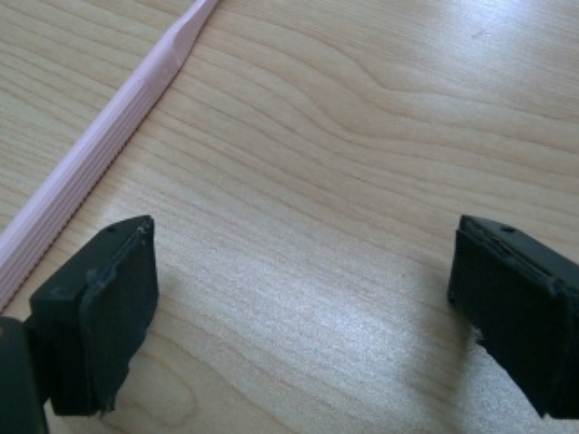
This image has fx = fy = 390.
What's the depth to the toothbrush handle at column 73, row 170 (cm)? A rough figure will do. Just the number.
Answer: 11
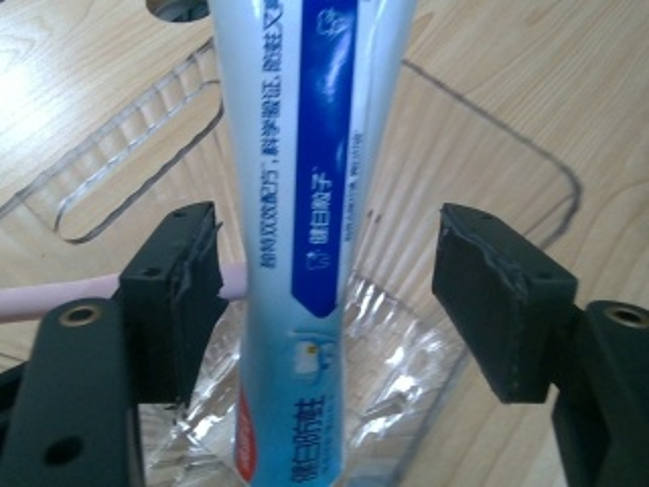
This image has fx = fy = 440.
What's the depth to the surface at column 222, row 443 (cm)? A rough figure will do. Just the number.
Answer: 16
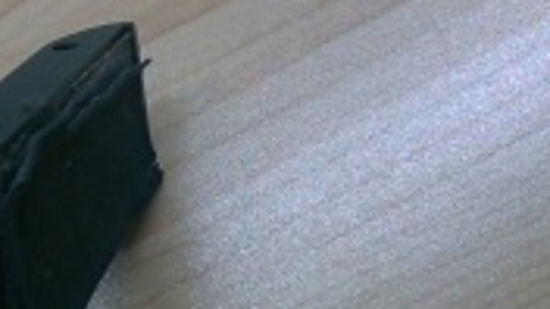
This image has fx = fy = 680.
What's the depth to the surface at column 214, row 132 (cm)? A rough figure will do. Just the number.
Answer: 11
